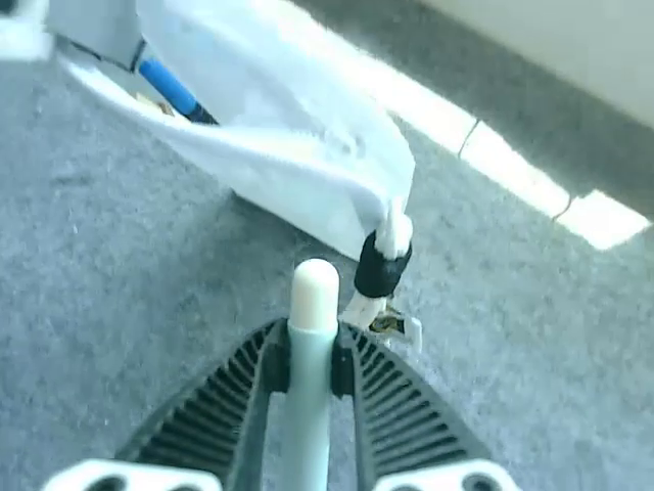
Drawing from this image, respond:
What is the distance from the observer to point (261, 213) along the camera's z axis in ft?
1.110

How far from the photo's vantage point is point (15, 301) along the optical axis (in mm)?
292

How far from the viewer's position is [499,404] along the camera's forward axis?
0.288 metres

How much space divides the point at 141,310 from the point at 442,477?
10.40 inches

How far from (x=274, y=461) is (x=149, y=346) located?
4.10 inches

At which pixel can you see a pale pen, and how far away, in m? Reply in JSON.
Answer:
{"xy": [312, 297], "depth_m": 0.116}

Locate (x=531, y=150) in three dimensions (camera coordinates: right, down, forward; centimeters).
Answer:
(16.4, -8.0, 39.1)

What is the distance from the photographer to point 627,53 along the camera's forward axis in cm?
38.5

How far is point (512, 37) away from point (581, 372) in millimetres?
315

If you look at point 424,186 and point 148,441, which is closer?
point 148,441

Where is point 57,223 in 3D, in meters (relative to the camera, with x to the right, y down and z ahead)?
(-0.194, -0.016, 0.320)

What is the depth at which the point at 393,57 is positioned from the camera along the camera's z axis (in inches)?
16.92

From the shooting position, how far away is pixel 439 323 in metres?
0.310

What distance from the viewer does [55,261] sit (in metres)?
0.307

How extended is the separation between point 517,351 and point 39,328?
0.304 m

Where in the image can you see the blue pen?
(169, 86)

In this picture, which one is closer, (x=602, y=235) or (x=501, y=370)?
(x=501, y=370)

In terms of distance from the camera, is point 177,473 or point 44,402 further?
point 44,402

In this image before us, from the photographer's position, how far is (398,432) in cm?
8.4
